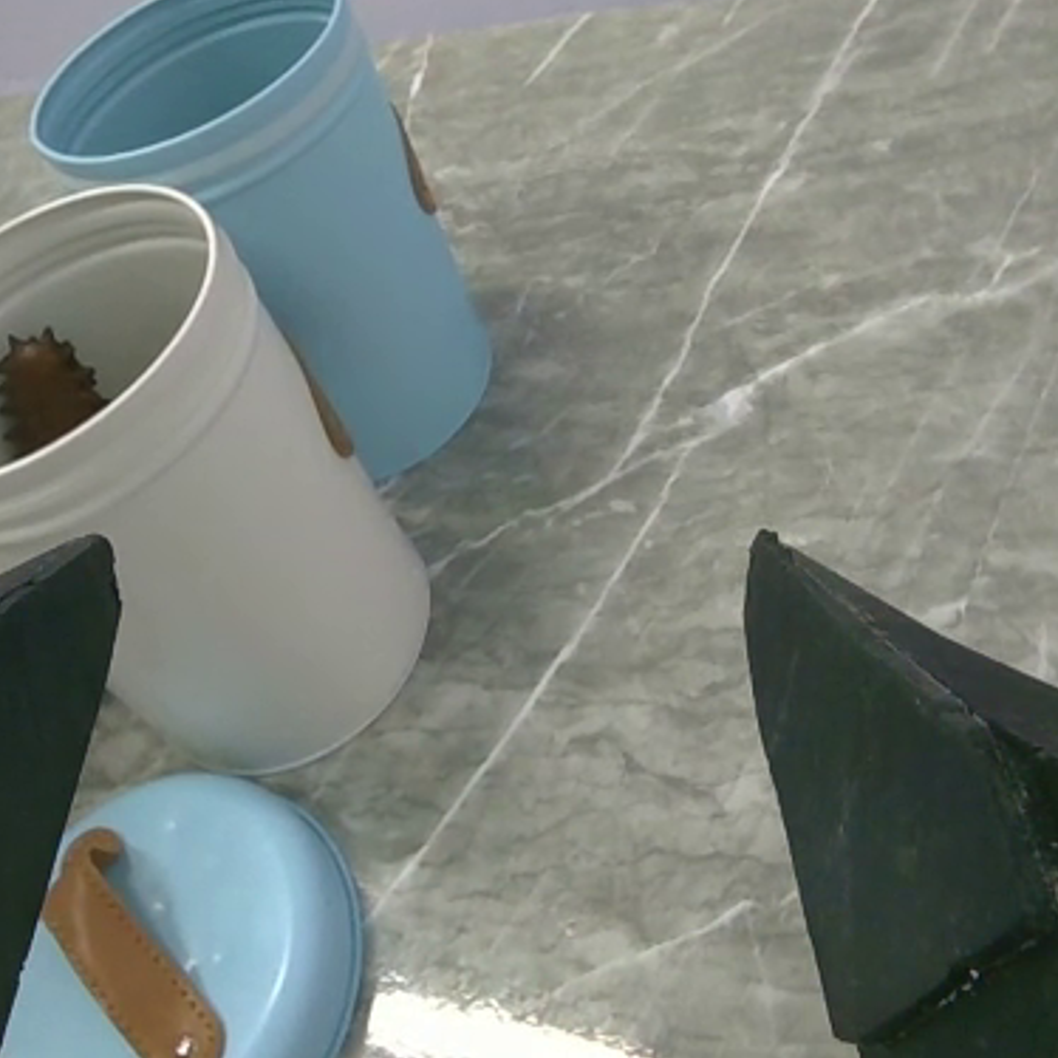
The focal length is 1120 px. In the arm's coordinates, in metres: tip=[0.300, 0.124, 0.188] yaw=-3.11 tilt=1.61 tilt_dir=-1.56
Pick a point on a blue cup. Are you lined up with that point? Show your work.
Blue cup: at (281, 159)
Where the gripper would land if it went straight down: (681, 971)
Gap right in the picture ≈ -0.066 m
Gap up in the picture ≈ 0.189 m
Picture right, in the arm's axes = (cos(yaw), sin(yaw)) = (cos(-3.11), sin(-3.11)) = (-1.000, -0.032)
Picture up, in the arm's axes = (-sin(yaw), cos(yaw)) = (0.032, -1.000)
Move = gap right × picture right + gap up × picture up = -0.066 × (-1.000, -0.032) + 0.189 × (0.032, -1.000) = (0.072, -0.187) m
Goal = tip + move = (0.300, 0.124) + (0.072, -0.187) = (0.372, -0.063) m
Distance to move = √(0.072² + (-0.187)²) = 0.200 m
Lined up (within 0.02 m)? 0.200 ≥ 0.02, so no
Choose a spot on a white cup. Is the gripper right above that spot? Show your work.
White cup: at (275, 589)
Where the gripper would land if it went straight down: (681, 971)
Gap right in the picture ≈ -0.085 m
Gap up in the picture ≈ 0.084 m
Picture right, in the arm's axes = (cos(yaw), sin(yaw)) = (cos(-3.11), sin(-3.11)) = (-1.000, -0.032)
Picture up, in the arm's axes = (-sin(yaw), cos(yaw)) = (0.032, -1.000)
Move = gap right × picture right + gap up × picture up = -0.085 × (-1.000, -0.032) + 0.084 × (0.032, -1.000) = (0.088, -0.081) m
Goal = tip + move = (0.300, 0.124) + (0.088, -0.081) = (0.388, 0.043) m
Distance to move = √(0.088² + (-0.081)²) = 0.120 m
Lined up (within 0.02 m)? 0.120 ≥ 0.02, so no
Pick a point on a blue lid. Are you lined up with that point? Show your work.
Blue lid: at (230, 872)
Where the gripper would land if it went straight down: (681, 971)
Gap right in the picture ≈ -0.115 m
Gap up in the picture ≈ 0.028 m
Picture right, in the arm's axes = (cos(yaw), sin(yaw)) = (cos(-3.11), sin(-3.11)) = (-1.000, -0.032)
Picture up, in the arm's axes = (-sin(yaw), cos(yaw)) = (0.032, -1.000)
Move = gap right × picture right + gap up × picture up = -0.115 × (-1.000, -0.032) + 0.028 × (0.032, -1.000) = (0.116, -0.024) m
Goal = tip + move = (0.300, 0.124) + (0.116, -0.024) = (0.416, 0.100) m
Distance to move = √(0.116² + (-0.024)²) = 0.118 m
Lined up (within 0.02 m)? 0.118 ≥ 0.02, so no
